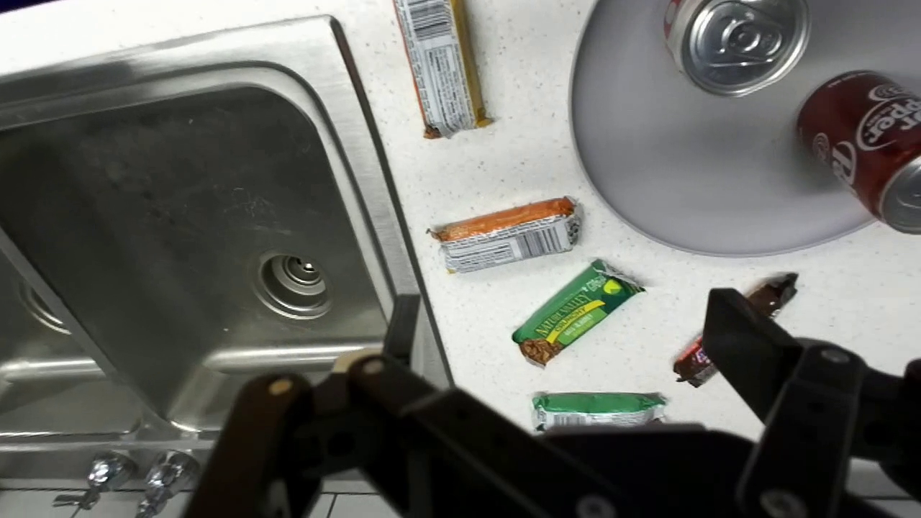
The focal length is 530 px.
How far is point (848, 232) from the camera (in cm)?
37.9
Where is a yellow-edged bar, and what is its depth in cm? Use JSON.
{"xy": [440, 68], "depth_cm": 34.5}
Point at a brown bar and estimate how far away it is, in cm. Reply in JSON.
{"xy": [773, 294], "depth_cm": 42.3}
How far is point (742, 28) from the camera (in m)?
0.239
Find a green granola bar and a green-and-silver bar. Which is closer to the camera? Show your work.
Green granola bar: pixel (575, 313), depth: about 45.8 cm
Green-and-silver bar: pixel (597, 409), depth: about 53.3 cm
Depths: 45.8 < 53.3
Answer: green granola bar
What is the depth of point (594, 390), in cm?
52.4
